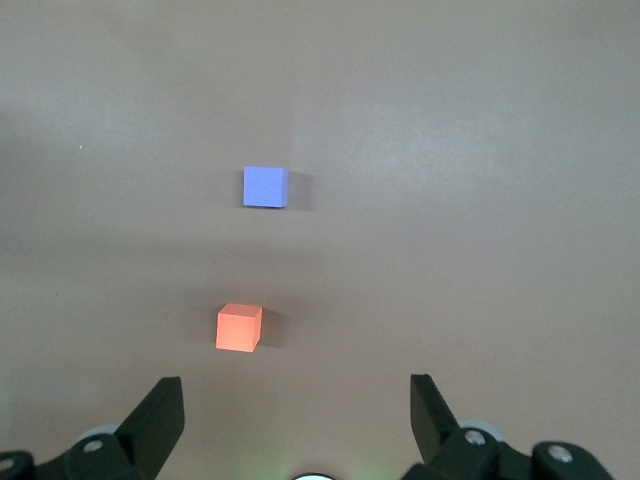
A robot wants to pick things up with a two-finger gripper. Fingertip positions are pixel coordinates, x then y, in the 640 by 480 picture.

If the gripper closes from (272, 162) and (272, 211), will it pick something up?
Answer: Yes

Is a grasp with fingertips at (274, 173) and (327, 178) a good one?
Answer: No

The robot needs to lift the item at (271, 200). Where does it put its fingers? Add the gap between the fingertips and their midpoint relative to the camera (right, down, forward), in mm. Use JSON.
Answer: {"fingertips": [[265, 162], [267, 211]], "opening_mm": 78, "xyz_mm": [-90, -88, 625]}

